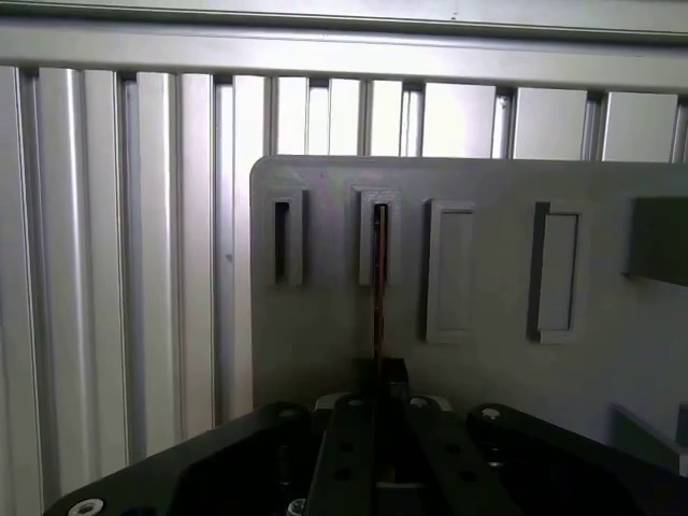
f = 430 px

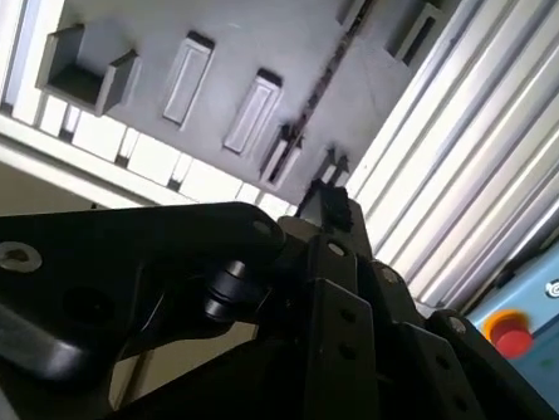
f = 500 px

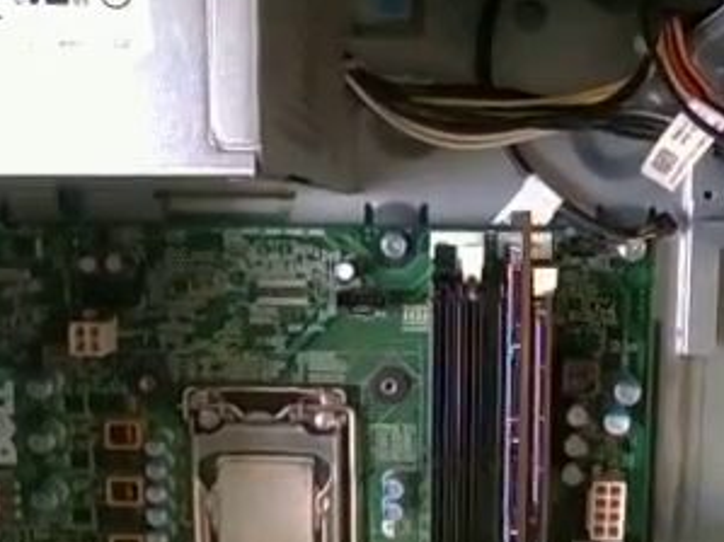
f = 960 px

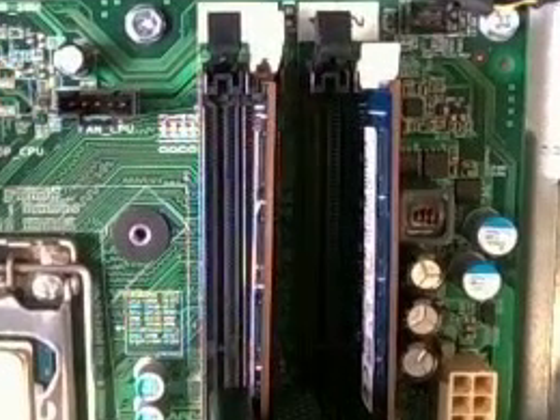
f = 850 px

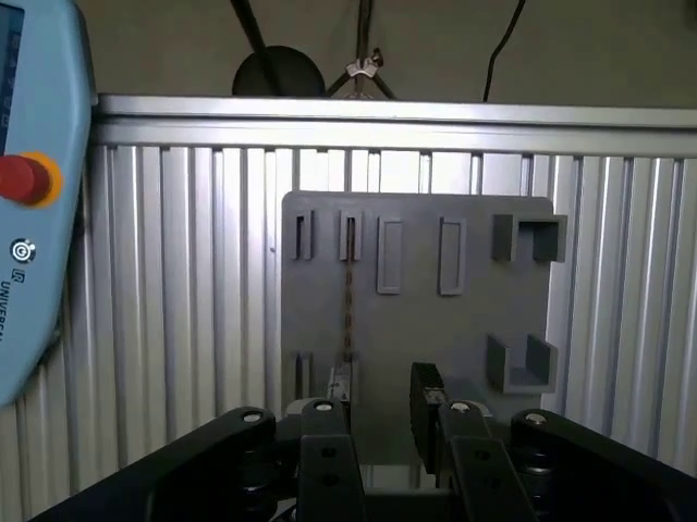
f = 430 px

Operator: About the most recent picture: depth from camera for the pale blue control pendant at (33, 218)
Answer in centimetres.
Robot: Roughly 28.8 centimetres
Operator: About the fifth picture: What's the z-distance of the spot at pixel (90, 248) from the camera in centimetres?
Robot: Roughly 33.1 centimetres
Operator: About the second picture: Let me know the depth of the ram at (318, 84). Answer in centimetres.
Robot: Roughly 32.2 centimetres
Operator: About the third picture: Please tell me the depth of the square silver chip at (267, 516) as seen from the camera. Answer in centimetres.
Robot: Roughly 29.7 centimetres
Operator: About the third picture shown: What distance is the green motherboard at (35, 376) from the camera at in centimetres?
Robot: Roughly 30.5 centimetres
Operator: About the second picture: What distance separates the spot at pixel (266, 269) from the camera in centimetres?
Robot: Roughly 10.7 centimetres
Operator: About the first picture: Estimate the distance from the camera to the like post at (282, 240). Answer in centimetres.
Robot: Roughly 16.6 centimetres
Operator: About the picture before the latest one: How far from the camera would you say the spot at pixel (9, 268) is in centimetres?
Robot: Roughly 17.1 centimetres
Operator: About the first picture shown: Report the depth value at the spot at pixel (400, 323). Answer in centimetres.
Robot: Roughly 17.8 centimetres
